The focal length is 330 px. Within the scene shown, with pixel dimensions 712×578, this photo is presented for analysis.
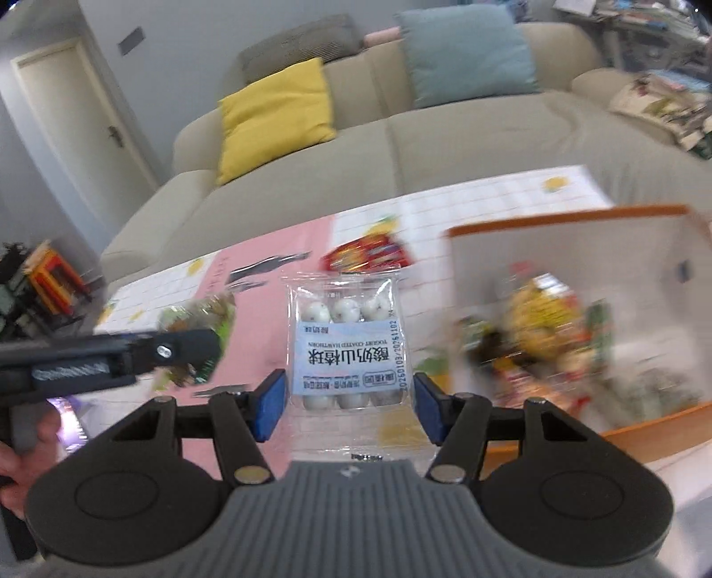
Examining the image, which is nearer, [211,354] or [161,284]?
[211,354]

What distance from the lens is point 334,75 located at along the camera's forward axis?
1035mm

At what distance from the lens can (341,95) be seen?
1061 mm

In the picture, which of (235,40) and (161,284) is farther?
(235,40)

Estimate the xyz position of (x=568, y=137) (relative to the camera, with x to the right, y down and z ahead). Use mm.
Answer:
(486, -366, 565)

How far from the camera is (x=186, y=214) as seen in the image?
1035 mm

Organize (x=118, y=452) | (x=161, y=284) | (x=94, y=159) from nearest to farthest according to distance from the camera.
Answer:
(x=118, y=452) < (x=161, y=284) < (x=94, y=159)

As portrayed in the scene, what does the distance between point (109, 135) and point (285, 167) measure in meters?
2.559

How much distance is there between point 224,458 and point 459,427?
55 millimetres

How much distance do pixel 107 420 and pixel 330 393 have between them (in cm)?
55.1

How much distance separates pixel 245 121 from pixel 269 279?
80.9 cm

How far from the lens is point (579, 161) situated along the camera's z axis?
531mm

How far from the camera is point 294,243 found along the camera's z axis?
61.2cm

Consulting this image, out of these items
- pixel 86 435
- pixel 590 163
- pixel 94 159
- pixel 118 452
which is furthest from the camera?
pixel 94 159

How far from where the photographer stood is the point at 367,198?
657 mm

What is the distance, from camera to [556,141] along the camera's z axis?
22.43 inches

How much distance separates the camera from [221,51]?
1.097m

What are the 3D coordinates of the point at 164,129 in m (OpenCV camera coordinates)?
(-0.970, -0.889, 1.360)

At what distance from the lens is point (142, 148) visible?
2.387m

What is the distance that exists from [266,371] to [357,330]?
0.293m

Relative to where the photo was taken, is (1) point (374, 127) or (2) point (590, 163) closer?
(2) point (590, 163)

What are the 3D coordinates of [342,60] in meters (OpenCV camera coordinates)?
(-0.034, -0.907, 1.021)

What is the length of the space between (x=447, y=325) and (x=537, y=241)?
141 mm
